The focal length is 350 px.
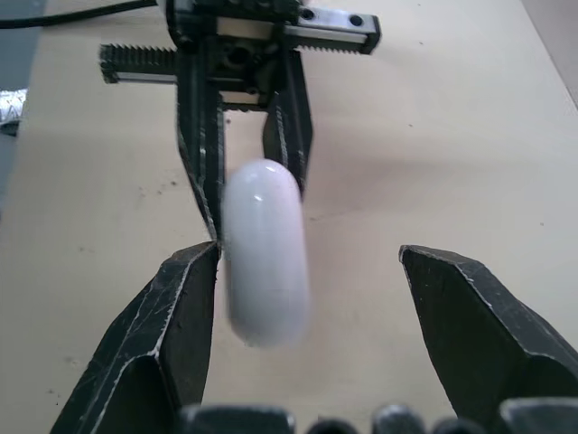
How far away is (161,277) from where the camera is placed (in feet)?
0.248

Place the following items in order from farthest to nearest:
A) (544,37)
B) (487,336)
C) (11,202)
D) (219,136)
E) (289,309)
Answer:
(544,37) → (11,202) → (219,136) → (289,309) → (487,336)

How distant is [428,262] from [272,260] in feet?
0.127

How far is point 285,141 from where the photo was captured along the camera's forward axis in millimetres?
120

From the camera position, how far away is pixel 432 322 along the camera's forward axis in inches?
3.35

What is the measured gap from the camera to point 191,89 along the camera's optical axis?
121 millimetres

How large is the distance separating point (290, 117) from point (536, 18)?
1.020 feet

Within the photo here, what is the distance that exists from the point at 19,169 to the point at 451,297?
22.2 centimetres

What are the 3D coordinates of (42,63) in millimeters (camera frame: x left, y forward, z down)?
(157, 221, -98)

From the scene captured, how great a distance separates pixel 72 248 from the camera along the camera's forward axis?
0.179 m

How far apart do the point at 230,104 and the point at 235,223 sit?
0.078m

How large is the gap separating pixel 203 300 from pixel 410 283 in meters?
0.055

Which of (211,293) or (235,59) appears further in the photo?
(235,59)

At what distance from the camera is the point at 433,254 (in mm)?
85

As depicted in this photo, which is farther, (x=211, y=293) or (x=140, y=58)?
(x=140, y=58)

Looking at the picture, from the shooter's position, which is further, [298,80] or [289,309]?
[298,80]

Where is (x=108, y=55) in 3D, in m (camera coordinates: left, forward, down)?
(0.071, 0.136, -0.063)

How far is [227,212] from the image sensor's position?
0.324ft

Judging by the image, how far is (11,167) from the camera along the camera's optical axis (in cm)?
19.2

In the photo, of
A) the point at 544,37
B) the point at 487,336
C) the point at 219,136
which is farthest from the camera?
the point at 544,37

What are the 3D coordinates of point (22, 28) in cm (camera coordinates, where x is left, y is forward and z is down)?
(17.8, 23.2, -12.6)

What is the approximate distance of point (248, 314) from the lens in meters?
0.090

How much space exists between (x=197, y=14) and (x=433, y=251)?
4.10 inches
